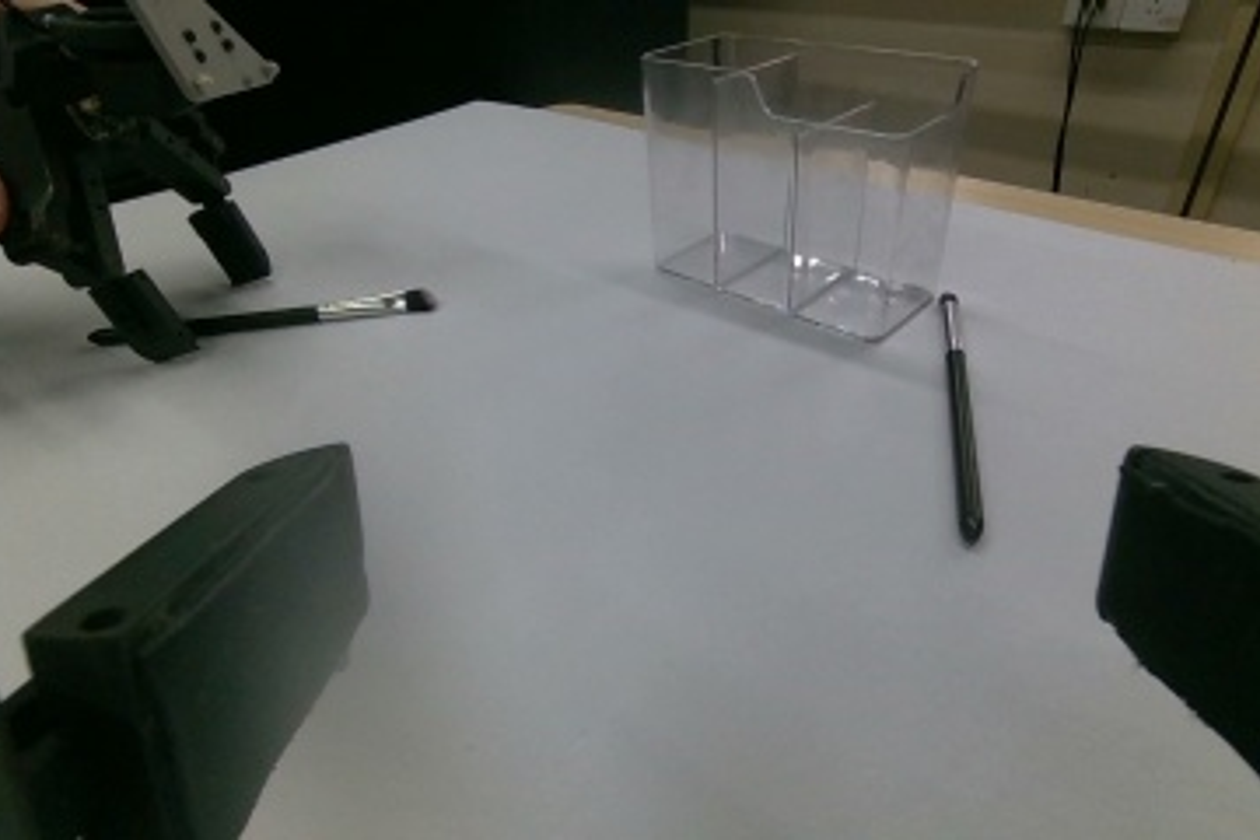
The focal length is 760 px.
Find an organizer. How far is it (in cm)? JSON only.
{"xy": [803, 131], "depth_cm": 28.6}
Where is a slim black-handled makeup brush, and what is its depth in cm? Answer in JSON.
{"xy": [411, 302], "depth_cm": 36.1}
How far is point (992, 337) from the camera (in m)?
0.316
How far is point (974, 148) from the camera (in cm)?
146.3
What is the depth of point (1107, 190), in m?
1.364
